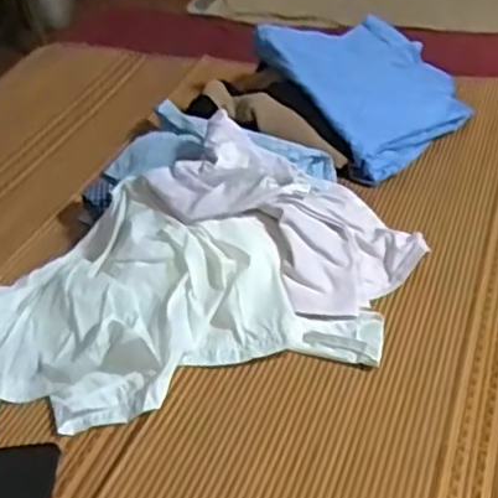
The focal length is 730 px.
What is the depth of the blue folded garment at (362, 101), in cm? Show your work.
Edge pixels: (262, 24), (389, 178)
Physical span ≈ 28.7 cm
Span in the image = √((389 - 262)² + (178 - 24)²) = 200 px
Depth = focal length × physical span / span in the image = 730 × 28.7 / 200 = 104.8 cm
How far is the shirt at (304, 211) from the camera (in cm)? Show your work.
Edge pixels: (180, 161), (390, 293)
Physical span ≈ 27.2 cm
Span in the image = √((390 - 180)² + (293 - 161)²) = 248 px
Depth = focal length × physical span / span in the image = 730 × 27.2 / 248 = 80.1 cm
